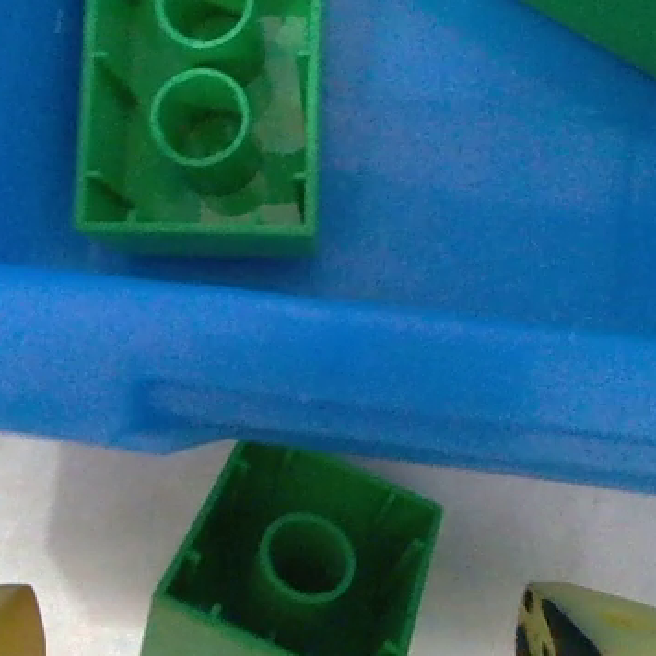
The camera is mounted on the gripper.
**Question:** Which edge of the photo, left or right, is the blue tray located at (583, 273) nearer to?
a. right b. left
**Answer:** a

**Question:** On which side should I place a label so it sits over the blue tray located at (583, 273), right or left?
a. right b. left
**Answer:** a

